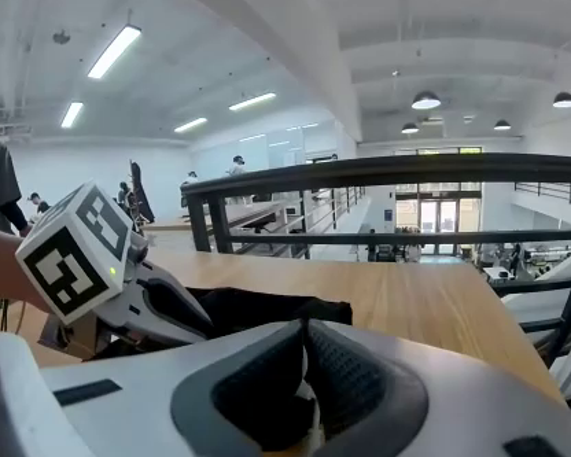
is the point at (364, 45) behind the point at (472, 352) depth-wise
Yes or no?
Yes.
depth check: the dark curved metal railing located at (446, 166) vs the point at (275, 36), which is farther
The point at (275, 36).
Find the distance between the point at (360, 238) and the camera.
Around 61.2 cm.
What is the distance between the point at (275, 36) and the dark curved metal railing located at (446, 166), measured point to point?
Around 177.7 cm.
